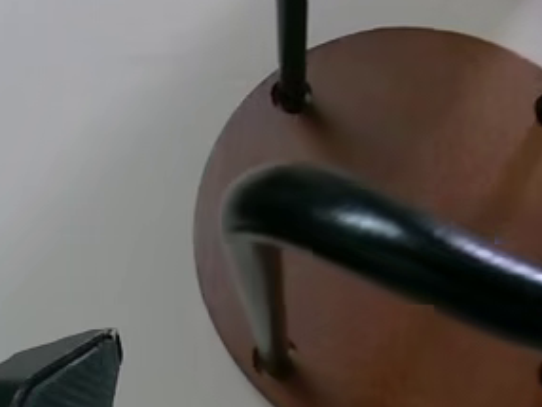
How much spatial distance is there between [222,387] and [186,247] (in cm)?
3.5

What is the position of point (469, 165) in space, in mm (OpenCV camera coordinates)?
(50, -9, 187)

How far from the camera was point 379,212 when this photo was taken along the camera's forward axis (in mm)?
67

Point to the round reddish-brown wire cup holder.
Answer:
(427, 226)

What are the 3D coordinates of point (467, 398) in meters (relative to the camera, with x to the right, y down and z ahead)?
(0.044, 0.044, 0.164)

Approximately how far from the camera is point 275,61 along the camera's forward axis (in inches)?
7.91

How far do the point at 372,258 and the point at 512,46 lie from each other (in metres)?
0.156

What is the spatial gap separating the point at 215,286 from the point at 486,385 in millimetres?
66

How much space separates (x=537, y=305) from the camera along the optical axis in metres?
0.062

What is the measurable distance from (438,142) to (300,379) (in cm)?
6.9

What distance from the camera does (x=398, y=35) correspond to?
200 mm

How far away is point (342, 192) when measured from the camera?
69 mm

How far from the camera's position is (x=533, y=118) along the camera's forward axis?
0.192 meters

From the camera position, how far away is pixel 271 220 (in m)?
0.072

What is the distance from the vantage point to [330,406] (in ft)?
0.538
